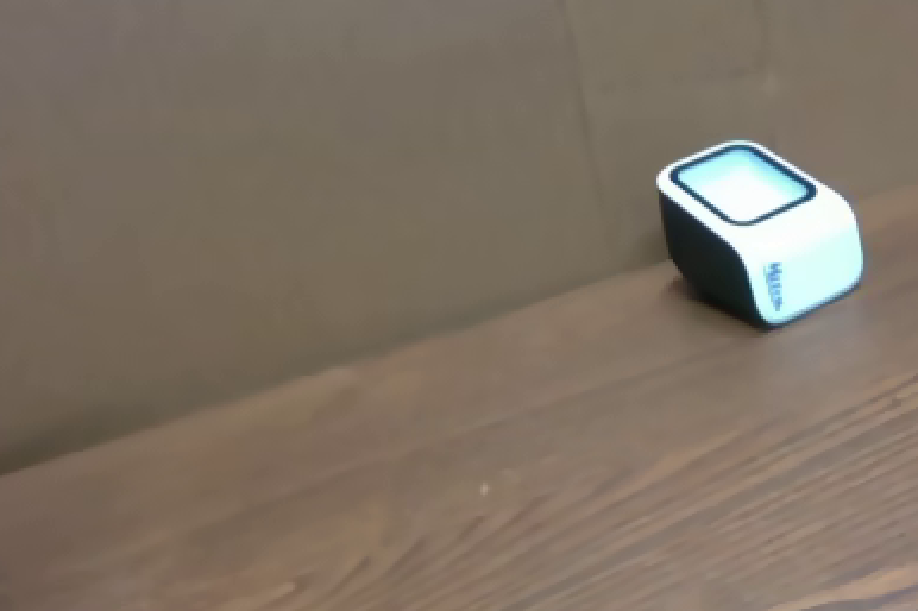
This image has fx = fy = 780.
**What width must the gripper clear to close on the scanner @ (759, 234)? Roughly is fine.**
~12 centimetres

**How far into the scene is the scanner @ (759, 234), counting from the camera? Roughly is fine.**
~48 centimetres

